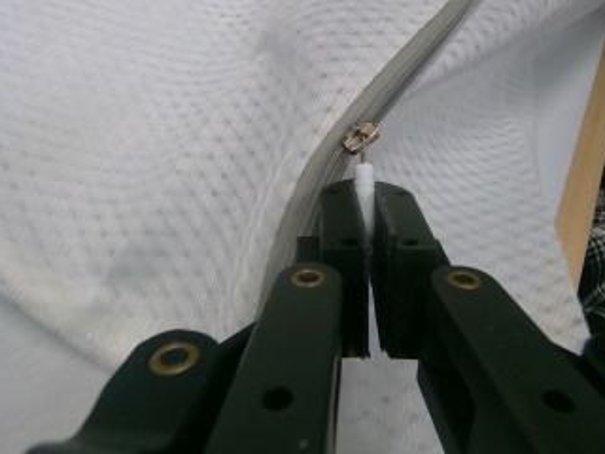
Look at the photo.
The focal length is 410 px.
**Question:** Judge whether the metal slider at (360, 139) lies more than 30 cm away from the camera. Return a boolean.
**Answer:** false

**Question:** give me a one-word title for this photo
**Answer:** unzipping

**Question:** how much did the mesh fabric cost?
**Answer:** i can't tell what the fabric cost from a photo.

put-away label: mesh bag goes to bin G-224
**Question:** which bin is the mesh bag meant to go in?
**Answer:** bin G-224

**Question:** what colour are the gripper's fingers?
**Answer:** black

